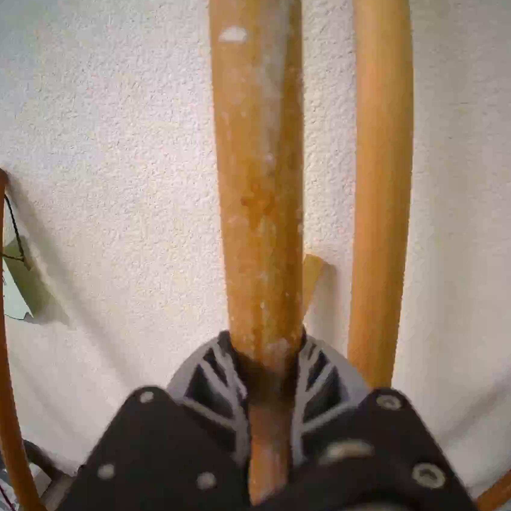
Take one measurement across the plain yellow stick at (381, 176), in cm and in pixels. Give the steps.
Physical span ≈ 2.9 cm
Opposite edges: (356, 176), (411, 177)
Span in pixels = sqrt((411 - 356)^2 + (177 - 176)^2) = 55 px
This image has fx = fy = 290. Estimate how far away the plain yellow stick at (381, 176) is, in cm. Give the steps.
Distance = focal length * physical span / span in pixels = 290 * 2.9 / 55 = 15.3 cm
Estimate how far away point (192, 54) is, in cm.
20.7
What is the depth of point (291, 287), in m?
0.090
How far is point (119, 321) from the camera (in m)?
0.353
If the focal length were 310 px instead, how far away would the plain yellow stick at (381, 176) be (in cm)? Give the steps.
Distance = focal length * physical span / span in pixels = 310 * 2.9 / 55 = 16.3 cm
